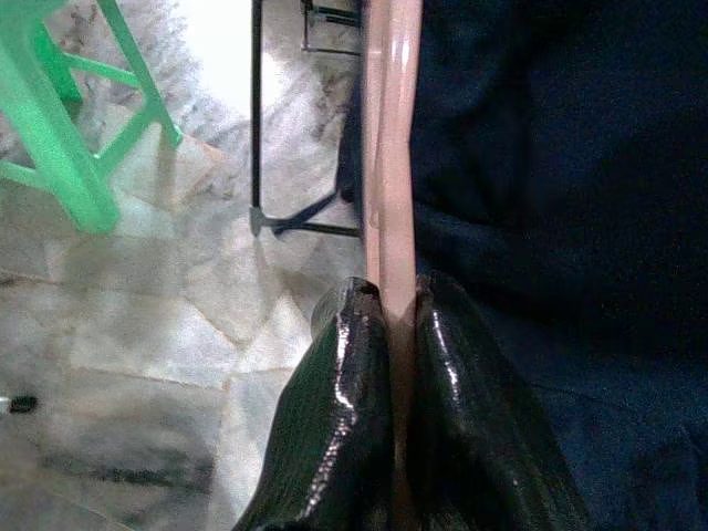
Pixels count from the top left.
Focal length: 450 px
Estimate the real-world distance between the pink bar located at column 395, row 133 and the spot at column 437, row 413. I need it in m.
0.050 m.

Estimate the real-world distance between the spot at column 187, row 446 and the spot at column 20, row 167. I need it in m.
0.581 m.

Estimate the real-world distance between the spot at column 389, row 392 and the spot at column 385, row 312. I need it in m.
0.017 m.

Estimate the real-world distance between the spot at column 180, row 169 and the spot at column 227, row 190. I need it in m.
0.120 m.

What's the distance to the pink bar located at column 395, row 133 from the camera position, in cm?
8.4 cm.

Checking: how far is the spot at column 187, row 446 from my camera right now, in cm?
70.7 cm.

